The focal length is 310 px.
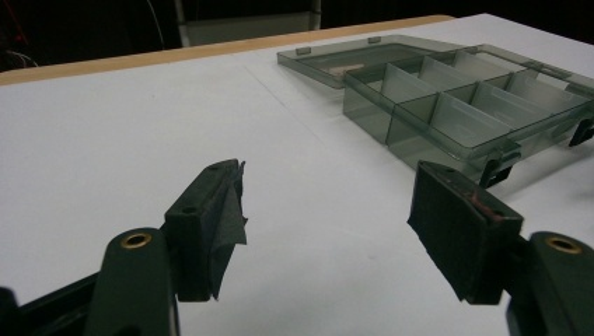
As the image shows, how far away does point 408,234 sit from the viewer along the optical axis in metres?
0.270

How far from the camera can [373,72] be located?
1.457 ft

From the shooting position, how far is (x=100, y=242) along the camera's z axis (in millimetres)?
244

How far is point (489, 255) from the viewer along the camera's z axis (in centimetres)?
7.5

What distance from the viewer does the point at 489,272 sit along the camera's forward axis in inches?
3.02

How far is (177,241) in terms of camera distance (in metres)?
0.070

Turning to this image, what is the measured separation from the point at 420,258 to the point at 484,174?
0.391 feet

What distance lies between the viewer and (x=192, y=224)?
0.068m

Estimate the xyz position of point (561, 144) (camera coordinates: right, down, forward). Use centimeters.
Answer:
(33.9, -3.0, 38.7)

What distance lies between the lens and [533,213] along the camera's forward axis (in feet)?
0.978

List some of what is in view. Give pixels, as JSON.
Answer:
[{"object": "box", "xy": [454, 105]}]

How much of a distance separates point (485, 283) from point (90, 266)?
258 millimetres

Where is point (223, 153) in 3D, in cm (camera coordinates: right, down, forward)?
(-8.4, -1.7, 34.8)
